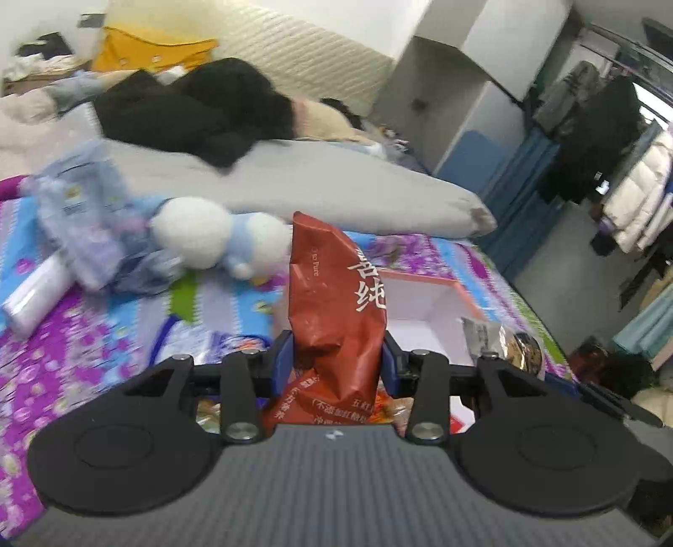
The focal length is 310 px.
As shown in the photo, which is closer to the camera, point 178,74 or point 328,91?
point 178,74

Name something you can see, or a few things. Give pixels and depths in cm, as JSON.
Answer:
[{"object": "red packet", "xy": [337, 303], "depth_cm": 14.2}, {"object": "bedspread", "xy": [105, 358], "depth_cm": 30.5}]

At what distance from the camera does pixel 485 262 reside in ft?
3.377

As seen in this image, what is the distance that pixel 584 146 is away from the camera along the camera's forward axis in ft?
3.446

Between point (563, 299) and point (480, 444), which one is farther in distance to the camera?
point (563, 299)

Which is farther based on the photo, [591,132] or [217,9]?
[217,9]

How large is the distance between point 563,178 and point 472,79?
3.079 feet

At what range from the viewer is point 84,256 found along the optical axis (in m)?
0.305

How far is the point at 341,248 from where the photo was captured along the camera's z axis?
0.150 meters

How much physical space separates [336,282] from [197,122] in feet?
2.290

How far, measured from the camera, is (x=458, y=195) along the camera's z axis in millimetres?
1104

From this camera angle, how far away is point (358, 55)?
5.455ft

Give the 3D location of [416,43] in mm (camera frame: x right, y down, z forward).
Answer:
(546, -1501, 1696)

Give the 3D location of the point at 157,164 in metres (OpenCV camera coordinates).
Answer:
(-0.384, -0.215, 0.574)

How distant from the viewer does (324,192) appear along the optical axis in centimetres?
75.9

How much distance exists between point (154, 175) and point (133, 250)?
23.5cm

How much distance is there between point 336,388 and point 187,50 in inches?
68.22

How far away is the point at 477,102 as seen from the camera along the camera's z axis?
168.1 cm
